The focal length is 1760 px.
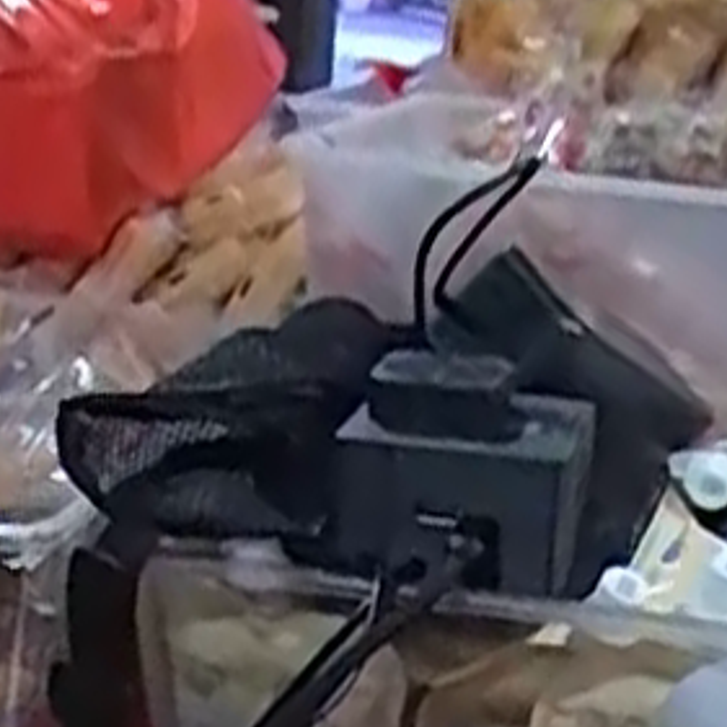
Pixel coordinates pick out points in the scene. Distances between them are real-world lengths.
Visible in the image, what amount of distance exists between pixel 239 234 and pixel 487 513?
0.411 metres

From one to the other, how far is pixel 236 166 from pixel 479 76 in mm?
249

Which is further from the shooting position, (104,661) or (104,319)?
(104,319)

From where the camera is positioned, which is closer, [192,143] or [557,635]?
[557,635]

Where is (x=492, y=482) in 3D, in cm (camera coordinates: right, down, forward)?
(3.7, 3.4, 50.4)

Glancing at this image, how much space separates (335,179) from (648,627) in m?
0.363

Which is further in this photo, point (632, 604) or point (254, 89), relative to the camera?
point (254, 89)

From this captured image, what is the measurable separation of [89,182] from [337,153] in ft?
0.387

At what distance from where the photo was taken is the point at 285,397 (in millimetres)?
593

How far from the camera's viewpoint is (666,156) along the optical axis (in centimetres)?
89.5

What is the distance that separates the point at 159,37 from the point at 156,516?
1.232ft

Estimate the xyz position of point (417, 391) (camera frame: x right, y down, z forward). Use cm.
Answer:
(1.7, 0.9, 54.1)

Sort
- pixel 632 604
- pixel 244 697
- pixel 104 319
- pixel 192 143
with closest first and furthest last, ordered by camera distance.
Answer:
pixel 632 604, pixel 244 697, pixel 104 319, pixel 192 143

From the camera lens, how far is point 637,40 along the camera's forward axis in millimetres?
1089

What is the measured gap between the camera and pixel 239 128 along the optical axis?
92.9cm

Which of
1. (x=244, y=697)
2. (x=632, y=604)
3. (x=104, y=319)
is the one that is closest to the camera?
(x=632, y=604)

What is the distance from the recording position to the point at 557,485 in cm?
50.8

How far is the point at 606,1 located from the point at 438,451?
2.025 ft

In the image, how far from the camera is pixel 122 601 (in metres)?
0.513

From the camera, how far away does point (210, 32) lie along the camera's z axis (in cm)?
90.6

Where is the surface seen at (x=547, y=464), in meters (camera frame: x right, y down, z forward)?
(0.053, 0.029, 0.511)

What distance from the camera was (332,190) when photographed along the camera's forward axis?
806mm

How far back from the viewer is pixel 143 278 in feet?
2.788
